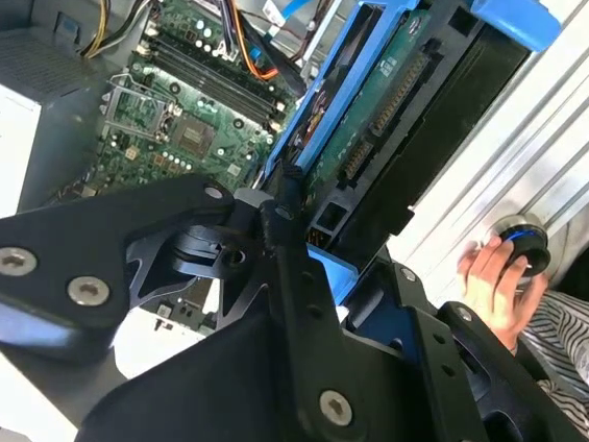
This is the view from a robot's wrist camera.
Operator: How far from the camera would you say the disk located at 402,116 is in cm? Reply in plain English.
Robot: The depth at the disk located at 402,116 is 11.3 cm.
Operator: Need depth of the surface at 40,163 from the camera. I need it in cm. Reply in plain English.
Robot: The picture puts the surface at 40,163 at a depth of 35.6 cm.
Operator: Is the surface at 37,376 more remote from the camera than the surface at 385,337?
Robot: no
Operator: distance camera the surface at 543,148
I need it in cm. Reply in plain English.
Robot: The picture puts the surface at 543,148 at a depth of 46.6 cm.
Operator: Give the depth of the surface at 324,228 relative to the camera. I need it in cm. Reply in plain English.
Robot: The distance from the camera to the surface at 324,228 is 12.9 cm.
